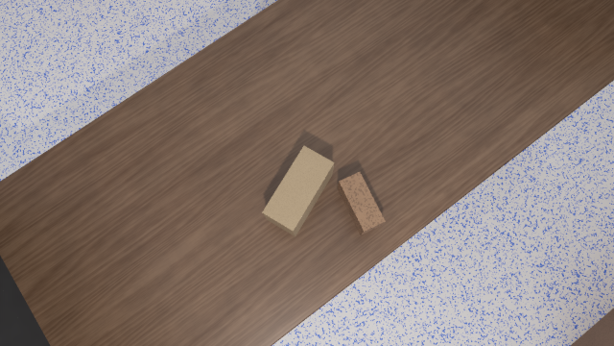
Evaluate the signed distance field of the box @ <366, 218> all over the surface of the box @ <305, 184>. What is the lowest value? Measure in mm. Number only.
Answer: 22
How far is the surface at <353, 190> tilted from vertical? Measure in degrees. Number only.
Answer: 90
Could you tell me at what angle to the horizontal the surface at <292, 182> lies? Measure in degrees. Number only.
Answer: 0
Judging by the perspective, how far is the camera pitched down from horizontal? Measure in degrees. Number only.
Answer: 76
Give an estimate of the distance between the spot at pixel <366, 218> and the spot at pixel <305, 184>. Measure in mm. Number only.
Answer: 131
